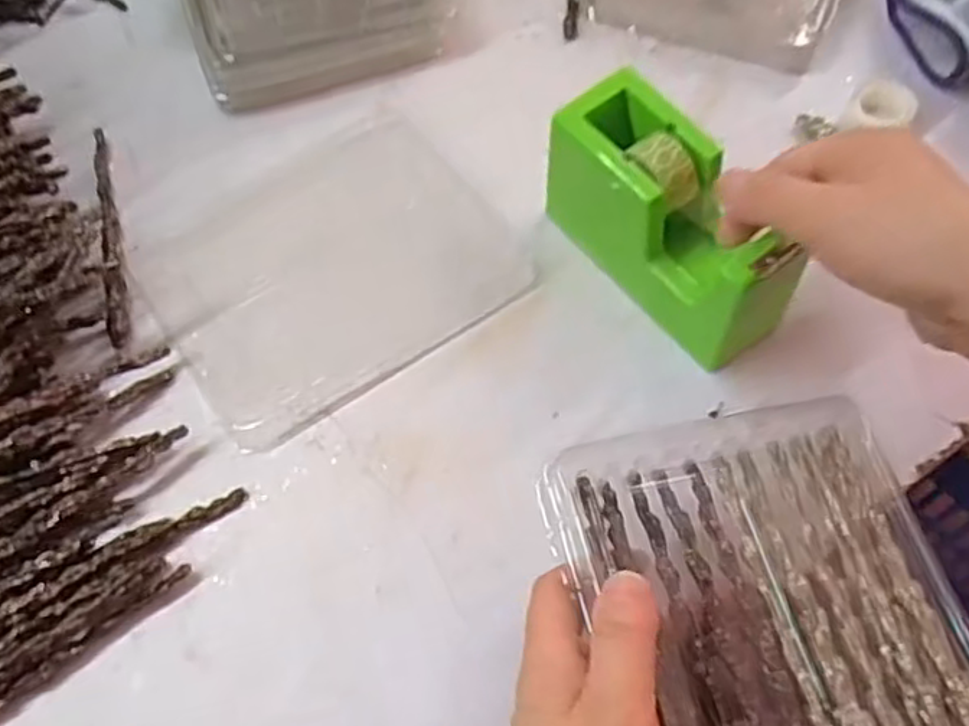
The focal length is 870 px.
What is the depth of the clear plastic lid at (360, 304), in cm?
46.9
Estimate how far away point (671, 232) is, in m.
0.390
